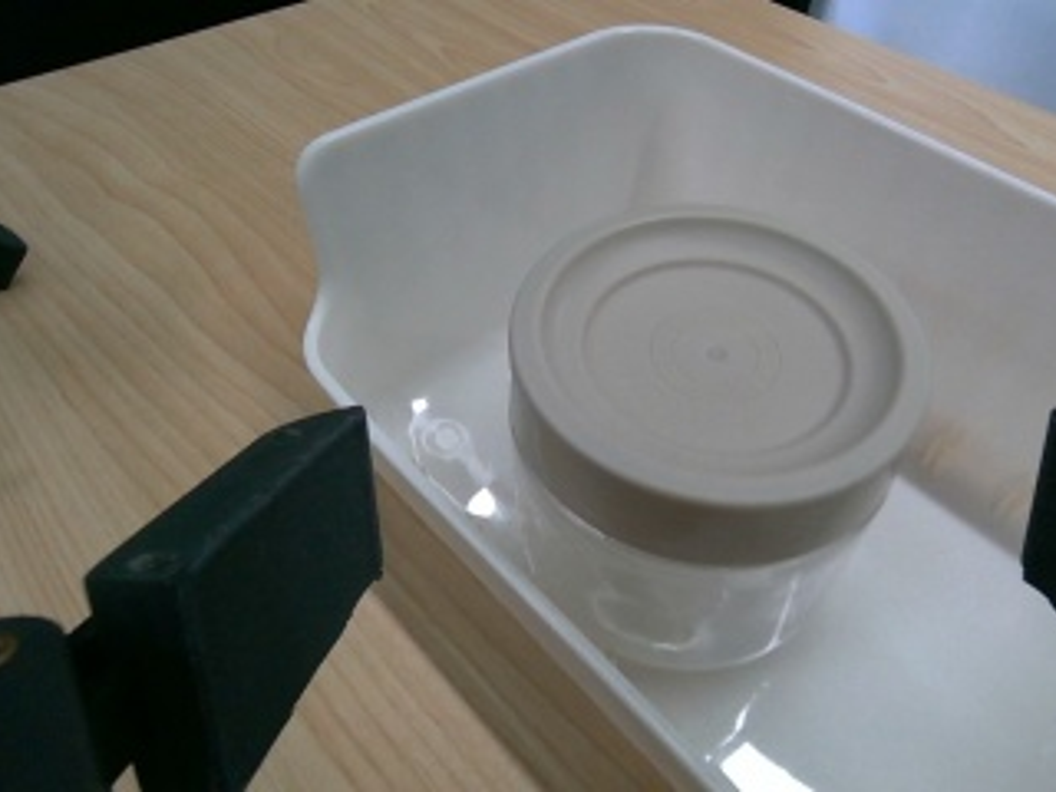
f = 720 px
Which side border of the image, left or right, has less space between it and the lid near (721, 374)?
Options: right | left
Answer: right
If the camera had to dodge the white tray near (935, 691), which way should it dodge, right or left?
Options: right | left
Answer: left
